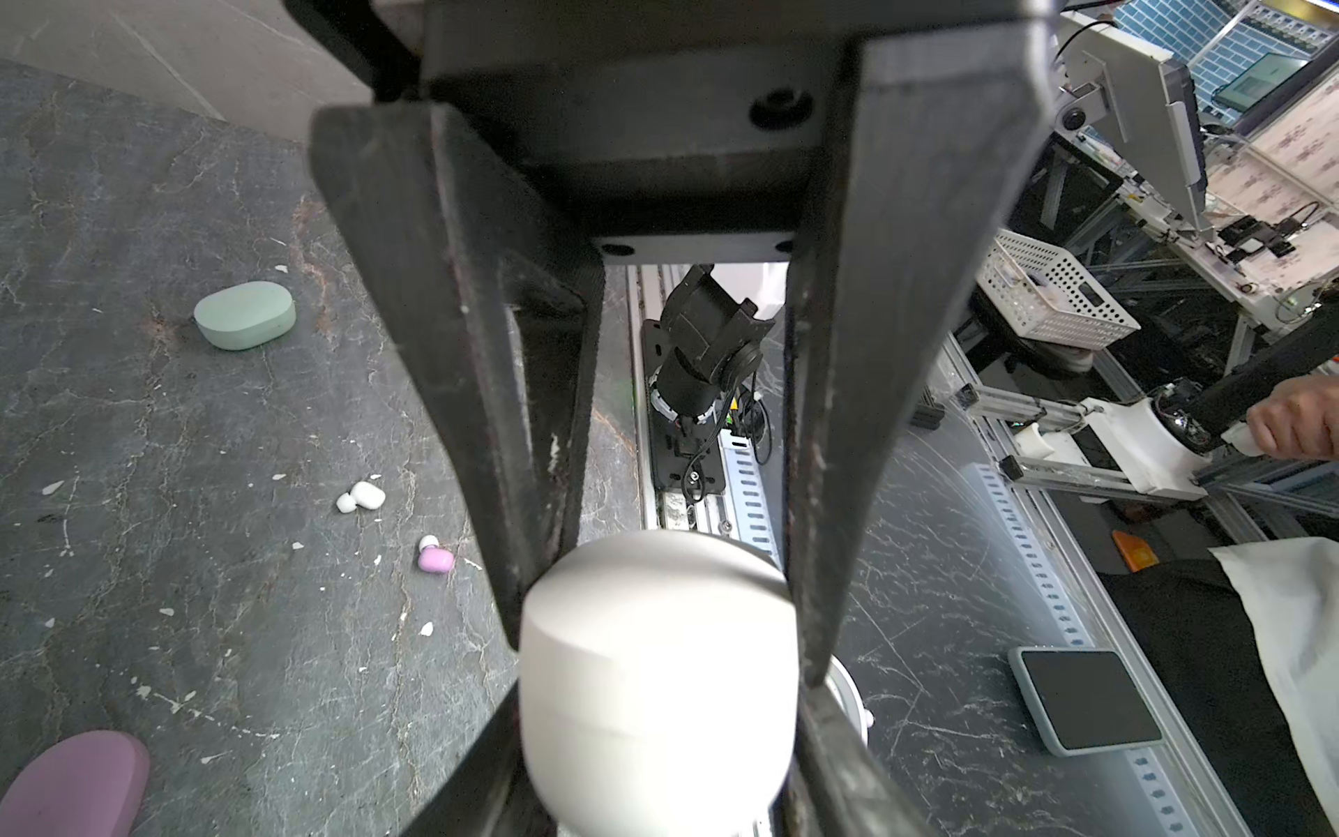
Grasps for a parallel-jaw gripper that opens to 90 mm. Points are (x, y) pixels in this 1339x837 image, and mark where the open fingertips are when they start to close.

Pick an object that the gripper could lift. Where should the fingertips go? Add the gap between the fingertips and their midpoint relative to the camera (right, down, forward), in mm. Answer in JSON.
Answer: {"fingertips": [[197, 352], [299, 299]], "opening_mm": 78, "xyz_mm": [-327, -53, 368]}

